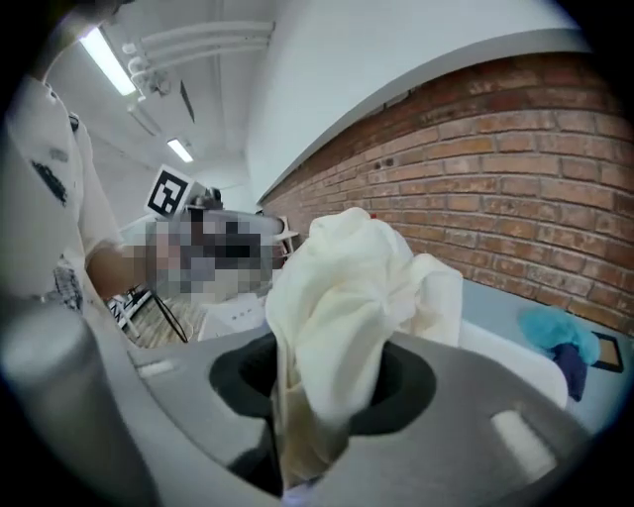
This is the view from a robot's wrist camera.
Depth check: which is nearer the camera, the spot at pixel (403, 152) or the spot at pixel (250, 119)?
the spot at pixel (403, 152)
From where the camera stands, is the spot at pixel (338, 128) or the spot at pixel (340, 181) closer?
the spot at pixel (338, 128)
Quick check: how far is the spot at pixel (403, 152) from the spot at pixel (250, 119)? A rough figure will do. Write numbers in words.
two hundred eighty-four centimetres
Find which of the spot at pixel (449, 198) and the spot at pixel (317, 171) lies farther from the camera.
the spot at pixel (317, 171)
